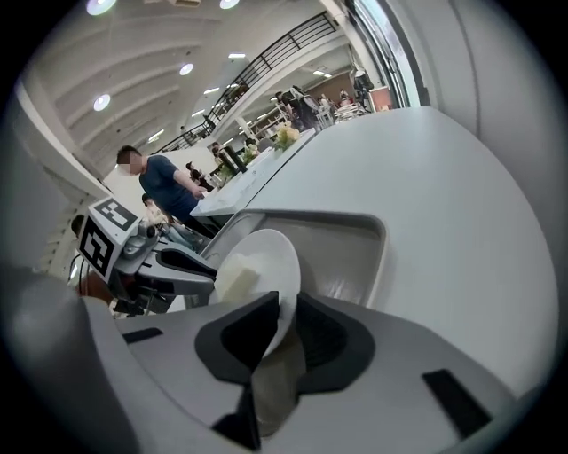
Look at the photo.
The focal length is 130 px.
Would the surface at 379,234 be more than 30 centimetres from the camera in this shot?
no
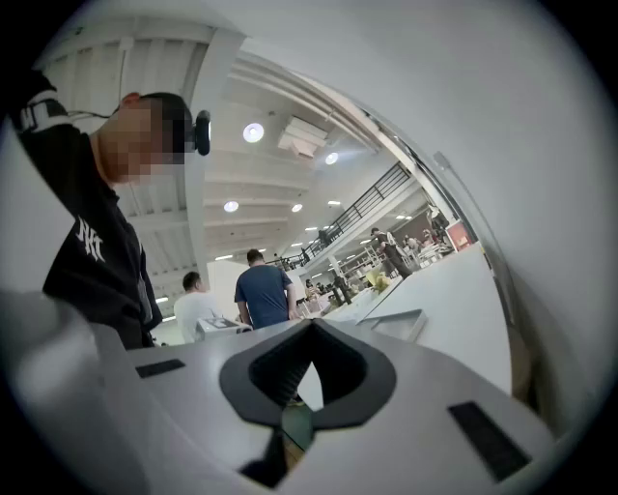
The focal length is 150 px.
Would the surface at 366,313 be more than 100 centimetres from the camera in this shot?
no
